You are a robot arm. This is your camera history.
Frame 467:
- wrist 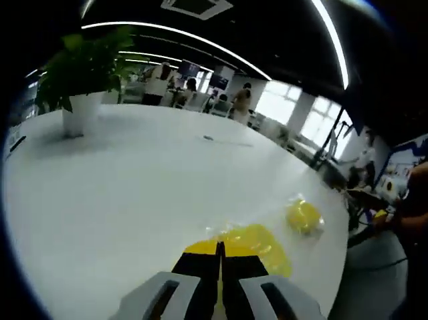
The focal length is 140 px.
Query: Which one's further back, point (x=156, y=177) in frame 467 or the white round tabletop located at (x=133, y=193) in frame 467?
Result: Point (x=156, y=177) in frame 467
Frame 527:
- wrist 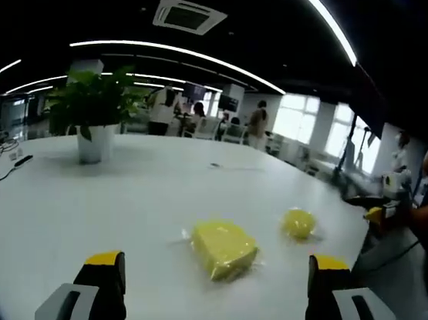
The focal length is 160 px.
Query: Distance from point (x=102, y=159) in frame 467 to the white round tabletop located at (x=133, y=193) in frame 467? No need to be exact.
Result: 13 cm
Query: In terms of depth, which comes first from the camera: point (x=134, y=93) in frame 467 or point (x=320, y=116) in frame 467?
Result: Point (x=134, y=93) in frame 467
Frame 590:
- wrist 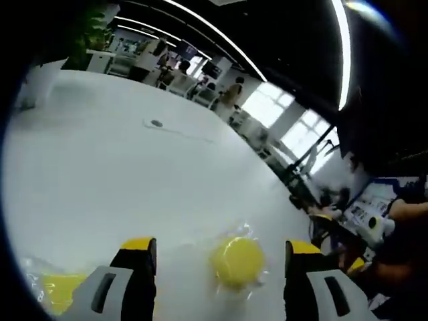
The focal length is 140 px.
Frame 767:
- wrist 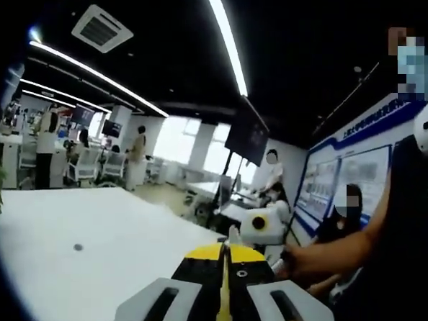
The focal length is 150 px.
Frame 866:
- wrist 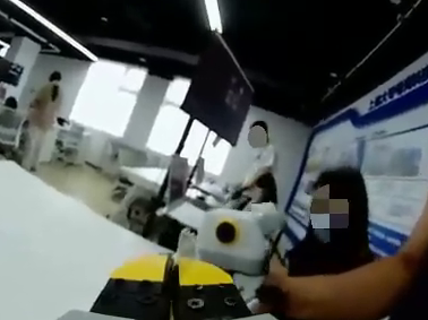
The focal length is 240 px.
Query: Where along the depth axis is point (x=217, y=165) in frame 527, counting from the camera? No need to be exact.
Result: 68 cm
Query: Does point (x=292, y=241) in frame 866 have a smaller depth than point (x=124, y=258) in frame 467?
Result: No
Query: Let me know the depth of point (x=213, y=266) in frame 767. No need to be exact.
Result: 7 cm
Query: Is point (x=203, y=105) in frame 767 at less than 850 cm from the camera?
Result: Yes
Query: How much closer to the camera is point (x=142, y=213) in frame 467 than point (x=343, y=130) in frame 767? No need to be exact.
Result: 172 cm
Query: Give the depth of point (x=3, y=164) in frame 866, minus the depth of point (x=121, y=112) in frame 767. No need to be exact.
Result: -416 cm
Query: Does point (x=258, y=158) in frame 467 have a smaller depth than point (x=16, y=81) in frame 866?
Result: Yes
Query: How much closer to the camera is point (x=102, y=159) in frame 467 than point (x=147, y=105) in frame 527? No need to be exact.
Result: 233 cm
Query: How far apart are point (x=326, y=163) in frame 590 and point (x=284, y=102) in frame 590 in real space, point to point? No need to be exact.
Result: 248 cm
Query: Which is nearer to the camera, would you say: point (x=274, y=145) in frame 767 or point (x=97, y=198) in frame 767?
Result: Point (x=97, y=198) in frame 767
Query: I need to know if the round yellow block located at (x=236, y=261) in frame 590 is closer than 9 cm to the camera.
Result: No
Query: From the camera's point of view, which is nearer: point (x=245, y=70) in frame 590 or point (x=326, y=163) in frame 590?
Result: Point (x=326, y=163) in frame 590
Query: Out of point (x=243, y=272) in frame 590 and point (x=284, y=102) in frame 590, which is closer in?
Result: Point (x=243, y=272) in frame 590
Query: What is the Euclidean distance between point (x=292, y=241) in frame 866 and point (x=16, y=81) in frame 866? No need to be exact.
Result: 464 cm
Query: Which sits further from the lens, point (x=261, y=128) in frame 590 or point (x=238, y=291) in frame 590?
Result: Point (x=261, y=128) in frame 590
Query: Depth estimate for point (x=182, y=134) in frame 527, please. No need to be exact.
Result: 315 cm
